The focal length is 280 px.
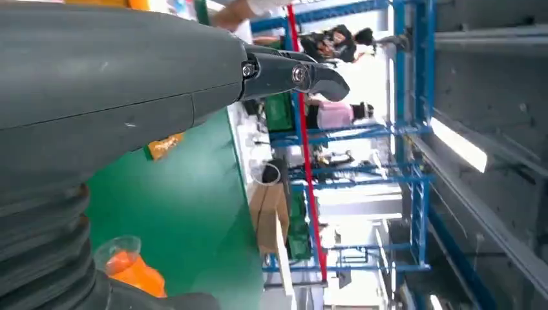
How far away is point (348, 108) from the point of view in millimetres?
2779

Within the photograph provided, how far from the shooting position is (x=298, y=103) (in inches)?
93.65

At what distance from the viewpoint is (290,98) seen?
246.8 centimetres
